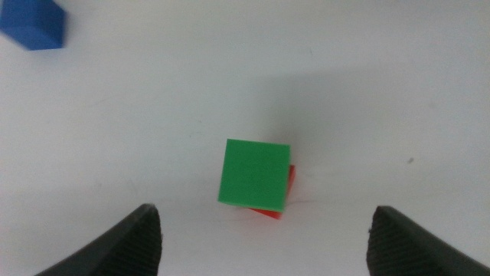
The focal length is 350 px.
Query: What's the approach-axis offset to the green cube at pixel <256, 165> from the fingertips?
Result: 143 mm.
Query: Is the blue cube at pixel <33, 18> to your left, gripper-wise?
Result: Yes.
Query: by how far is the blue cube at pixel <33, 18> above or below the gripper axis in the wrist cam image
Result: Up: 61 mm.
